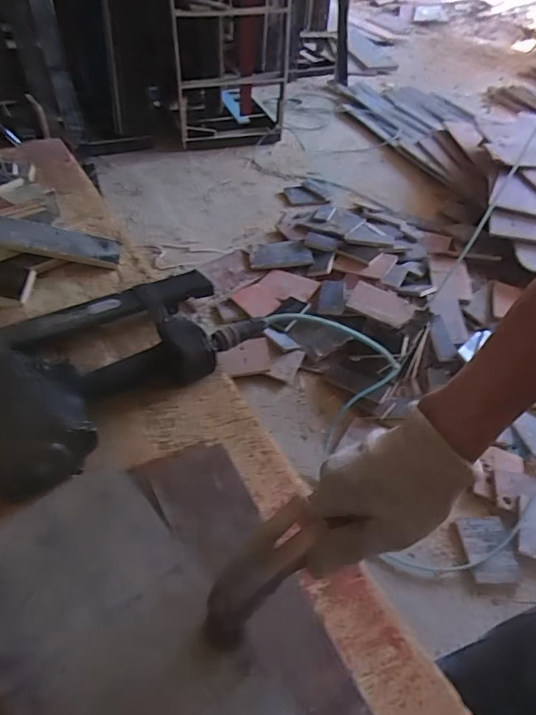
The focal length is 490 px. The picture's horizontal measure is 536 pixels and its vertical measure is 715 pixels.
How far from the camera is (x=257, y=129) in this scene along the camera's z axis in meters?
2.544

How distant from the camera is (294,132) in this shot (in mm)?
2576

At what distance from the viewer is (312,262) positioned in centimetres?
181.8

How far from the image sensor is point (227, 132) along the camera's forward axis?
251.6 centimetres

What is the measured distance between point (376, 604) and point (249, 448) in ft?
0.638

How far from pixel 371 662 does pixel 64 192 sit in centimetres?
85.8

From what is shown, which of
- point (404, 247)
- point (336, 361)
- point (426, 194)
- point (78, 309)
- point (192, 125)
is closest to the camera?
point (78, 309)

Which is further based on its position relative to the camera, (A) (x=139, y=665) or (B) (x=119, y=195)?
(B) (x=119, y=195)

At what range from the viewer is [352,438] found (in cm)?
130.7

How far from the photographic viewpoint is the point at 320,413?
1380mm

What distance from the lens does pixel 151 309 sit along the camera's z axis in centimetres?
62.9

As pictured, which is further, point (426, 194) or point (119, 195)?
point (426, 194)

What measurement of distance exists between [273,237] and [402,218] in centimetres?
56.7

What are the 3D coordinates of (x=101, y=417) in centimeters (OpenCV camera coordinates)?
(-17.2, 6.2, 50.2)

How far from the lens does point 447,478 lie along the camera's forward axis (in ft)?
1.065

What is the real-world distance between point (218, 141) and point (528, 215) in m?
1.468

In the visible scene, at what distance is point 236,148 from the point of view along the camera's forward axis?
7.972 feet

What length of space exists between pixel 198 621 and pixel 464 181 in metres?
2.463

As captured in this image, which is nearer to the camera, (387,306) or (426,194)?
(387,306)

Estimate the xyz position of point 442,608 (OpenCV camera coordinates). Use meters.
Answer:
(0.372, 0.536, 1.041)

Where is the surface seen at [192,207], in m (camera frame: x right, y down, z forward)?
(-0.321, -0.635, 2.074)

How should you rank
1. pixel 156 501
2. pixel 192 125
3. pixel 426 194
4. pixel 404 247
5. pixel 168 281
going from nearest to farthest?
1. pixel 156 501
2. pixel 168 281
3. pixel 404 247
4. pixel 426 194
5. pixel 192 125

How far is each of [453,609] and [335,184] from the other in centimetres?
185.0
